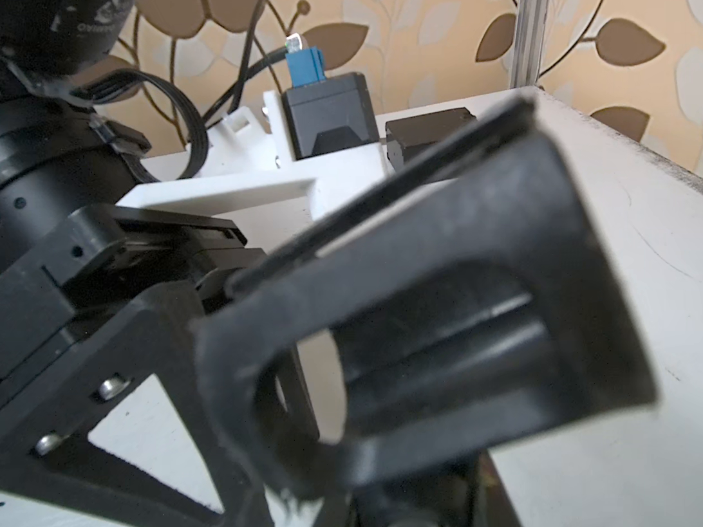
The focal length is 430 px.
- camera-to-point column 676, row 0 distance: 16 inches
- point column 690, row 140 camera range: 17 inches
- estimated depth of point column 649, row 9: 18 inches
